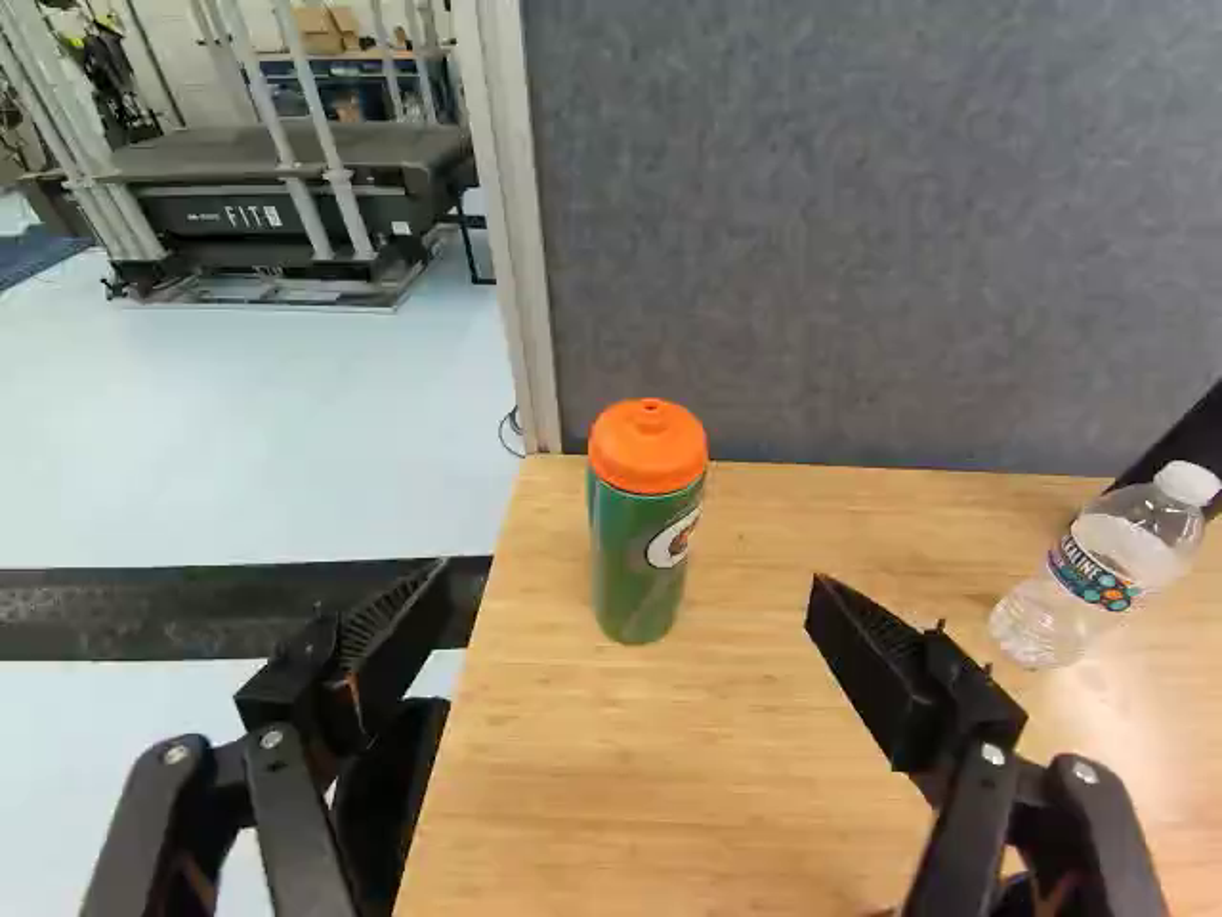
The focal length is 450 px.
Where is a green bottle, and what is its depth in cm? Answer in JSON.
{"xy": [646, 444], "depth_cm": 25.1}
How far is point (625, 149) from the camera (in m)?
0.356
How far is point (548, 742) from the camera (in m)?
0.340
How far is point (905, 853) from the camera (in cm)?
29.0
